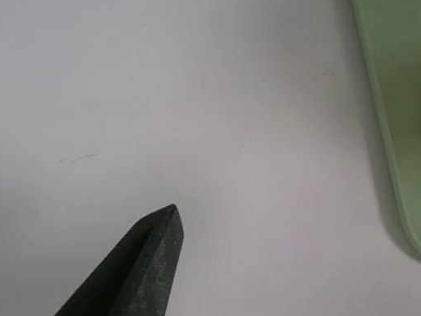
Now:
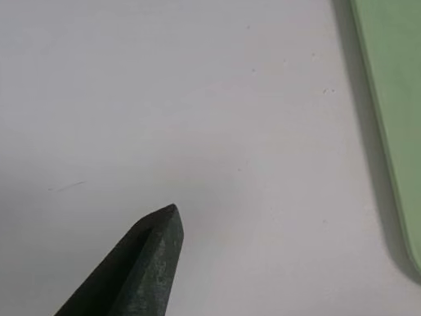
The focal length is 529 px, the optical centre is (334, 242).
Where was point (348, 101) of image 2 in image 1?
[347, 85]
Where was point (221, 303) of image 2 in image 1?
[227, 274]
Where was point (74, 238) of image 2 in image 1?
[85, 210]
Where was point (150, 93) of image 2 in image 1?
[160, 74]
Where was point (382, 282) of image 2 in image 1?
[381, 257]
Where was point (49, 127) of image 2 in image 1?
[62, 104]
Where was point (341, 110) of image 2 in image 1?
[341, 94]
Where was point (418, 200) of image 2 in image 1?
[414, 179]
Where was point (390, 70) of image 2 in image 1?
[387, 57]
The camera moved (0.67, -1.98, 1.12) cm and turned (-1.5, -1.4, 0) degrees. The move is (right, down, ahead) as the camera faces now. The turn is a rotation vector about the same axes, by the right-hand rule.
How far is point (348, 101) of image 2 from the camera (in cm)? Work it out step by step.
Same point in image 1: (347, 85)
Lens distortion: small
Without the rotation = (347, 85) rotated by (1.5, 1.4, 0) degrees = (360, 70)
Disparity in y = 70 - 101 = -31 px
Pixels from centre = 70 - 242 = -172 px
Depth = (focal length * move down - pixels from centre * move ahead) / disparity = (529 * (-1.98) - (-172) * 1.12) / (-31) = (-1047.42 - (-192.64)) / (-31) = -854.78 / (-31) = 27.6 cm
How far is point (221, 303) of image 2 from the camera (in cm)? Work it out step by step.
Same point in image 1: (227, 274)
Lens distortion: small
Without the rotation = (227, 274) rotated by (1.5, 1.4, 0) degrees = (241, 260)
Disparity in y = 260 - 303 = -43 px
Pixels from centre = 260 - 242 = 18 px
Depth = (focal length * move down - pixels from centre * move ahead) / disparity = (529 * (-1.98) - 18 * 1.12) / (-43) = (-1047.42 - 20.16) / (-43) = -1067.58 / (-43) = 24.8 cm
